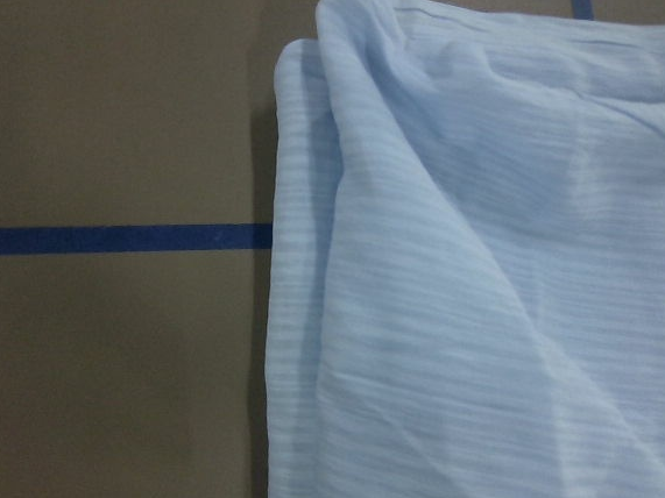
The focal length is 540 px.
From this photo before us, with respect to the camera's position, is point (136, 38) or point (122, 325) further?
point (136, 38)

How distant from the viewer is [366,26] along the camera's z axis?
189mm

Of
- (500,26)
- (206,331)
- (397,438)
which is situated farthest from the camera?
(500,26)

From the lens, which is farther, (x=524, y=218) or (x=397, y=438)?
(x=524, y=218)

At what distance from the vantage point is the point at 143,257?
198 mm

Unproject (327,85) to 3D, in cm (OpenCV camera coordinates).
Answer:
(-0.2, -5.6, 18.7)

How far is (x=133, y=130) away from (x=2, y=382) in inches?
3.97

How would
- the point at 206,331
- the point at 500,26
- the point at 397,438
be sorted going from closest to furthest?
1. the point at 397,438
2. the point at 206,331
3. the point at 500,26

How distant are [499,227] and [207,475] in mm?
142

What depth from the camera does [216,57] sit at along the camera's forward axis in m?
0.22

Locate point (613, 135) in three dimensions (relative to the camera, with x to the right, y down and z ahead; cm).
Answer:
(10.0, -4.1, 19.4)

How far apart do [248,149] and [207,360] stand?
82 mm

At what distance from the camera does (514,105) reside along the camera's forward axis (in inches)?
7.23

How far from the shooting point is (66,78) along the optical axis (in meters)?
0.21

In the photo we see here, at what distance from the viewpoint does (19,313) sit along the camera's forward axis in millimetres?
189

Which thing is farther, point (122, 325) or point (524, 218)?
point (524, 218)

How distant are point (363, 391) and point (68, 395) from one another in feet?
0.34

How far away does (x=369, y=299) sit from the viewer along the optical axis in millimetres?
178

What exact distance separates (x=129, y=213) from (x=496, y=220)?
14.0 cm

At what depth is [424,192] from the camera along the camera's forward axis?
0.18 meters

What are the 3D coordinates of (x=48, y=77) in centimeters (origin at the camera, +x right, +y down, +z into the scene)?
(-10.8, -6.5, 20.5)

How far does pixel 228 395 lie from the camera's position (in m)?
0.20

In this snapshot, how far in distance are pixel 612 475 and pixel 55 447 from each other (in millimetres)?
194
